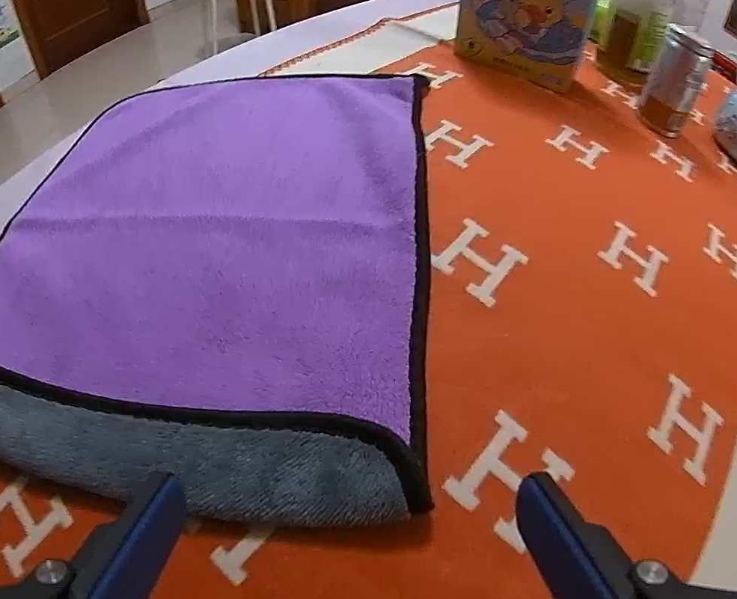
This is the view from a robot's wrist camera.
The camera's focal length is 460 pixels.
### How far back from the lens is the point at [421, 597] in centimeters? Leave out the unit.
14.6

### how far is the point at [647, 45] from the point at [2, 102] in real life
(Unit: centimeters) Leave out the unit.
328.6

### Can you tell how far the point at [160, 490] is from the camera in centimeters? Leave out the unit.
9.4

